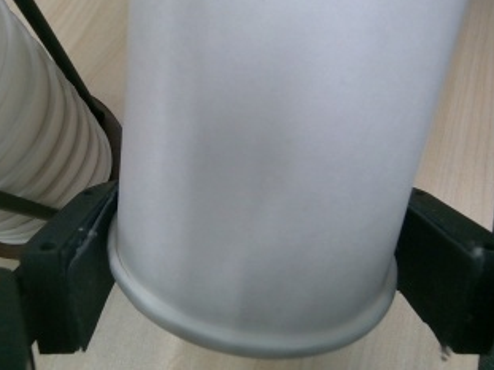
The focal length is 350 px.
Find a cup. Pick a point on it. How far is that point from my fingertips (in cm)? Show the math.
Where the fingertips would meet: at (245, 202), depth ~ 11.4 cm
Cup: at (269, 162), depth ~ 5.6 cm
Ahead = object depth - fingertip depth = 5.6 - 11.4 = -5.8 cm
Right of the fingertips ~ -0.1 cm
Down from the fingertips ~ -1.0 cm
Distance = sqrt(ahead**2 + right**2 + down**2) = sqrt((-5.8)**2 + (-0.1)**2 + (-1.0)**2) = 5.9 cm
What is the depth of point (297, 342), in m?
0.066
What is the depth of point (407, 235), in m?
0.080
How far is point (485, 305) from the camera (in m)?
0.064
